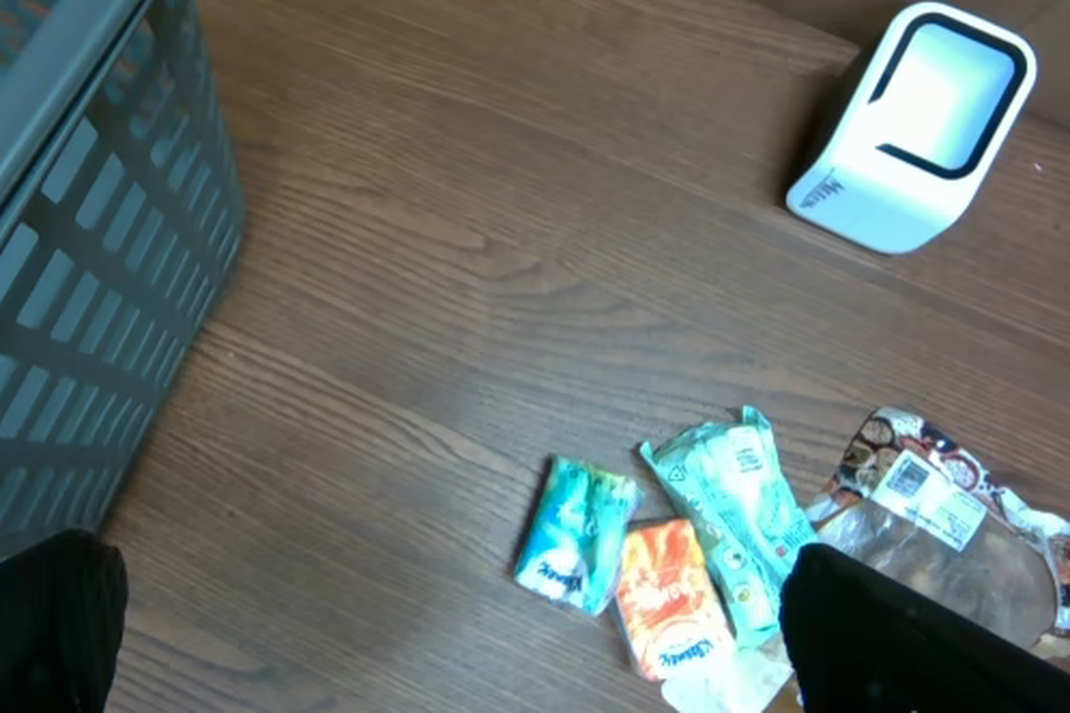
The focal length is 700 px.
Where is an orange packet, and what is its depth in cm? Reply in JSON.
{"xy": [667, 593], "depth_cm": 38.0}
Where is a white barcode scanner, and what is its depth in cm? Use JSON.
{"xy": [886, 187], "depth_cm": 41.1}
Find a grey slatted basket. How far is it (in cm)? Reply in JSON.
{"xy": [3, 205], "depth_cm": 16.3}
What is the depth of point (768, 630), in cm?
36.9
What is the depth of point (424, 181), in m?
0.463
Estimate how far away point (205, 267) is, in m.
0.358
